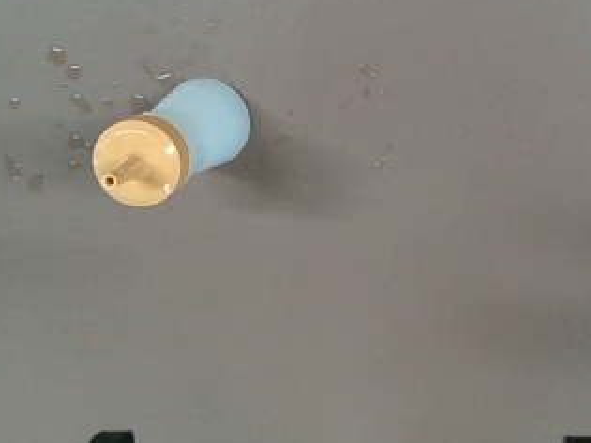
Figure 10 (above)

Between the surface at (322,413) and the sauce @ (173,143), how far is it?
325 millimeters

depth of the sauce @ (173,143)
441 millimeters

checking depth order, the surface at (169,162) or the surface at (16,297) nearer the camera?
The surface at (169,162)

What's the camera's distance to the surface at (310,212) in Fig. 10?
608 millimeters

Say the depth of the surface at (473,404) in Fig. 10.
638 millimeters

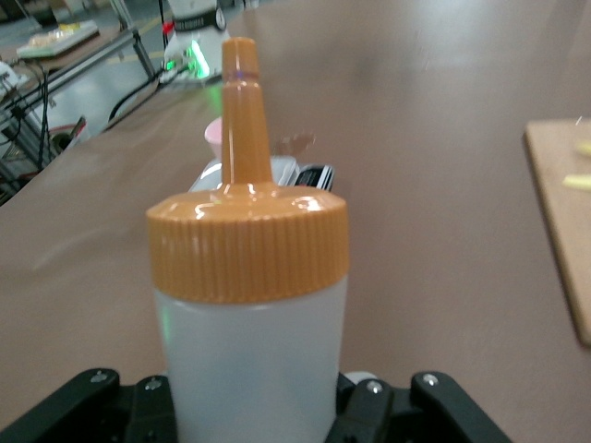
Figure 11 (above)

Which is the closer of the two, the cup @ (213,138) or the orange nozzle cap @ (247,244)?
The orange nozzle cap

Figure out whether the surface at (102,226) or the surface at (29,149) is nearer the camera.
The surface at (102,226)

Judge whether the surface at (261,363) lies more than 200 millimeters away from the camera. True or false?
False

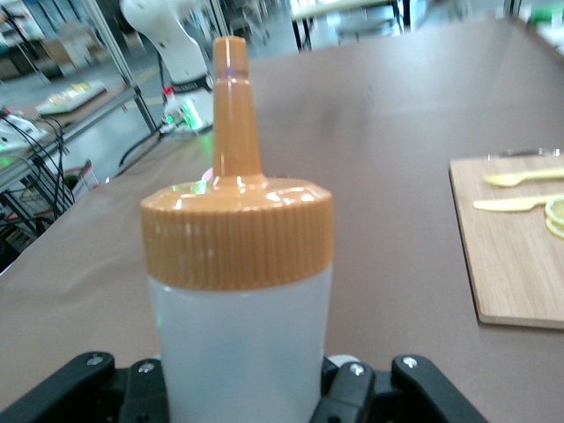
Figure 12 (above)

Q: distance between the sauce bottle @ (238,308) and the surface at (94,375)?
61 millimeters

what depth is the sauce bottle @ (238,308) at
67 millimeters

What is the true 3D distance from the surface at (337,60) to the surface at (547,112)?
800 millimeters

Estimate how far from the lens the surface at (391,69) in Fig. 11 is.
759 millimeters

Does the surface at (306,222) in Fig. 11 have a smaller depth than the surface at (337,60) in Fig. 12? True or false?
True

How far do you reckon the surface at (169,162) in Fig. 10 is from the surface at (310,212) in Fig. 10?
190 millimeters

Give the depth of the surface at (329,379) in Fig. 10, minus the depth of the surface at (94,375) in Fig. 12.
554 millimeters

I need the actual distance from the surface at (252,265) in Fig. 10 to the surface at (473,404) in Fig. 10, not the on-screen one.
231 millimeters

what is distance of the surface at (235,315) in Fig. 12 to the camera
67 millimeters

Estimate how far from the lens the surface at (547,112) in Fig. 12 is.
704 millimeters

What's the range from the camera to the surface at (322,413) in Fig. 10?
662 millimeters

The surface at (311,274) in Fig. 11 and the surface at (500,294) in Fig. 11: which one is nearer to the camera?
The surface at (311,274) in Fig. 11

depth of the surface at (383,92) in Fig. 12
974 millimeters

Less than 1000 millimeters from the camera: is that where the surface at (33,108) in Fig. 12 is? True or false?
False

